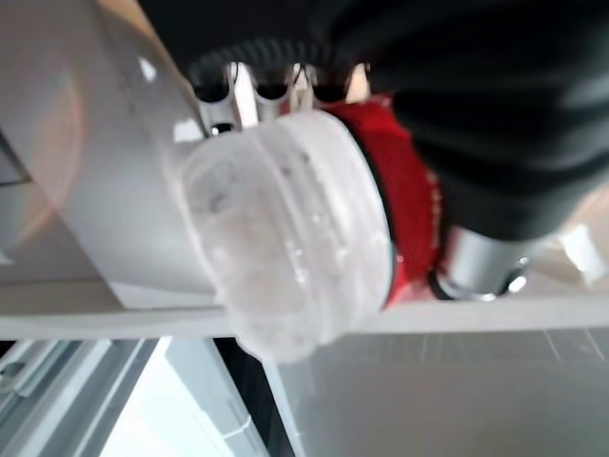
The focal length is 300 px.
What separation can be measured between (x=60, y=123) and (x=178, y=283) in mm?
72

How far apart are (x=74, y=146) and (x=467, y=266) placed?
0.432 ft

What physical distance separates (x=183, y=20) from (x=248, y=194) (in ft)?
0.130

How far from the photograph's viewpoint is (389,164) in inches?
2.78

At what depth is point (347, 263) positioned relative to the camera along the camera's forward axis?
0.070 meters

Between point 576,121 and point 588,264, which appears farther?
point 588,264

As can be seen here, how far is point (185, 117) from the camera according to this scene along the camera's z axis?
0.324 ft

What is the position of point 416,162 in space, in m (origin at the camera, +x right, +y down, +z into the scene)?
(0.025, -0.020, 0.071)

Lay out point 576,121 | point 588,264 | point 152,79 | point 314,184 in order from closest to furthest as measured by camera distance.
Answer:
point 576,121, point 314,184, point 152,79, point 588,264

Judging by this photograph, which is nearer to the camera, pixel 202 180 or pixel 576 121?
pixel 576 121

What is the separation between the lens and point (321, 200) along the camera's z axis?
0.065 meters

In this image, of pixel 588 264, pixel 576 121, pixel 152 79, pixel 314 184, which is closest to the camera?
pixel 576 121

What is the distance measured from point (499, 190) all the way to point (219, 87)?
98 millimetres

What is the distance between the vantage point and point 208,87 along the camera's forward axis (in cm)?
10.5

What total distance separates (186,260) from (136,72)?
0.069 meters

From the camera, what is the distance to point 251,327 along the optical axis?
0.242 feet

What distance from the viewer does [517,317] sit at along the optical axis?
12.5 centimetres

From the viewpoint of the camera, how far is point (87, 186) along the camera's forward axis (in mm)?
113

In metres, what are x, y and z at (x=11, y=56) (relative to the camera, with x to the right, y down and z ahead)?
(-0.091, -0.058, 0.089)

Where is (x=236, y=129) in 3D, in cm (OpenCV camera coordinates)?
(-3.1, -4.8, 12.3)

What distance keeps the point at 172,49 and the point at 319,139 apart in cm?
4.3

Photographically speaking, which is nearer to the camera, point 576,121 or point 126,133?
point 576,121

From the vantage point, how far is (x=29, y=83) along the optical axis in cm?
9.4
